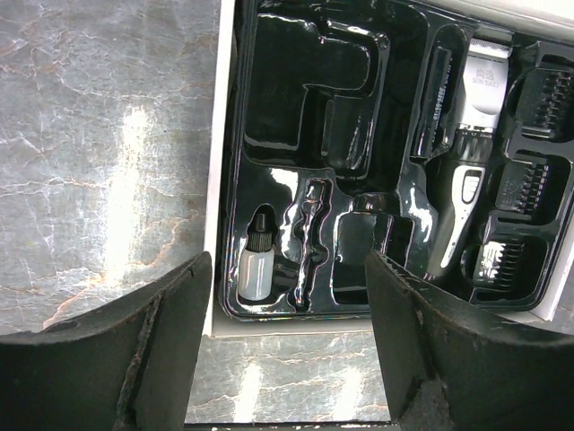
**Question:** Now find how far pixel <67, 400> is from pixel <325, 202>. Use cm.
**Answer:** 16.7 cm

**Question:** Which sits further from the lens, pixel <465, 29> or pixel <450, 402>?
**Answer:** Pixel <465, 29>

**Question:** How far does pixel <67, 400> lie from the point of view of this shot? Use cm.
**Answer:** 5.7 cm

